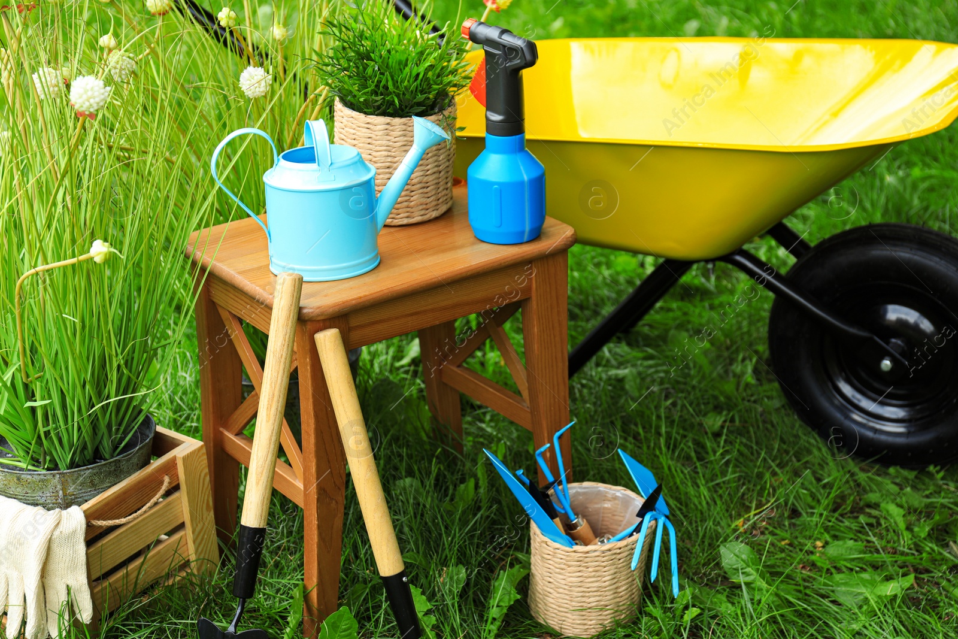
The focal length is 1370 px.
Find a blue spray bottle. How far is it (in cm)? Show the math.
Position in the image: (506, 145)
Edge pixels: (500, 28), (510, 242)
Span in the image = √((510 - 500)² + (242 - 28)²) = 214 px
Actual span ≈ 28.3 cm
Distance from the camera = focal length × actual span / span in the image = 1370 × 28.3 / 214 = 181.2 cm
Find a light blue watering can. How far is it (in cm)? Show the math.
Position in the image: (329, 203)
Edge pixels: (267, 236), (448, 136)
Span in the image = √((448 - 267)² + (236 - 136)²) = 207 px
Actual span ≈ 26.1 cm
Distance from the camera = focal length × actual span / span in the image = 1370 × 26.1 / 207 = 172.7 cm
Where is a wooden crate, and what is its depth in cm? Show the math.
Position in the image: (155, 529)
Edge pixels: (94, 617), (203, 447)
Span in the image = √((203 - 94)² + (617 - 447)²) = 202 px
Actual span ≈ 27.9 cm
Distance from the camera = focal length × actual span / span in the image = 1370 × 27.9 / 202 = 189.2 cm
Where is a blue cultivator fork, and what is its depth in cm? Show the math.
Position in the image: (655, 515)
Edge pixels: (622, 450), (675, 596)
Span in the image = √((675 - 622)² + (596 - 450)²) = 155 px
Actual span ≈ 22.1 cm
Distance from the camera = focal length × actual span / span in the image = 1370 × 22.1 / 155 = 195.3 cm
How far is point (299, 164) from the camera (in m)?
1.717
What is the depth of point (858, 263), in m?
2.244
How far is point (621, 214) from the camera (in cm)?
219.9
